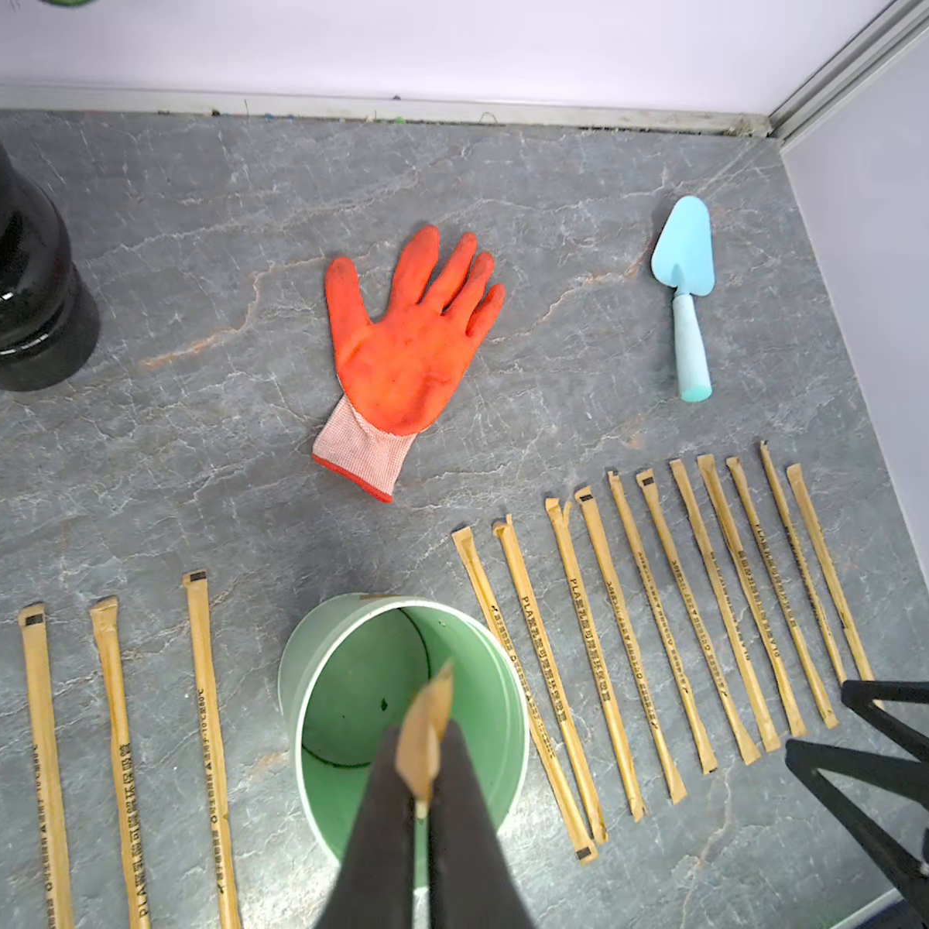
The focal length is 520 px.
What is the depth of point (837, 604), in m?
0.49
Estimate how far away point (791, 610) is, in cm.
47.6
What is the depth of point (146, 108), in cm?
40.9
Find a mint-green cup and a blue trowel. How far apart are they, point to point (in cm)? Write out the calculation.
Mint-green cup: at (362, 653), depth ≈ 35.9 cm
Blue trowel: at (682, 265), depth ≈ 51.4 cm
Difference in the image plane ≈ 42.7 cm
Depth difference = 51.4 - 35.9 = 15.5 cm
Total distance = √(difference in the image plane² + depth difference²) = √(42.7² + 15.5²) = 45.4 cm
